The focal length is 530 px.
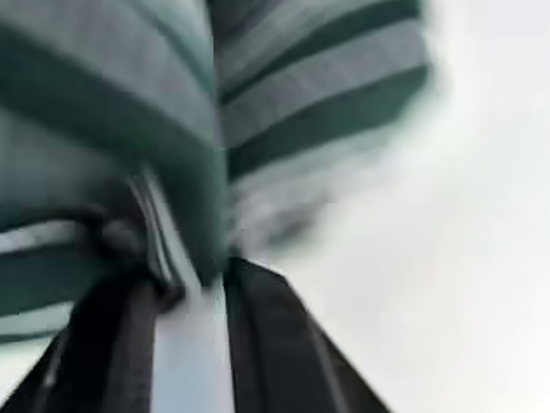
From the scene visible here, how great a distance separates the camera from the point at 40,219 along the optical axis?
102 mm

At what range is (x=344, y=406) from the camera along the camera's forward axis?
6.4 cm

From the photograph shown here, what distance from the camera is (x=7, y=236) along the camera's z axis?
0.103 m

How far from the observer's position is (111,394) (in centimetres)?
6.2

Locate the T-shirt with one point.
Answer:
(56, 89)
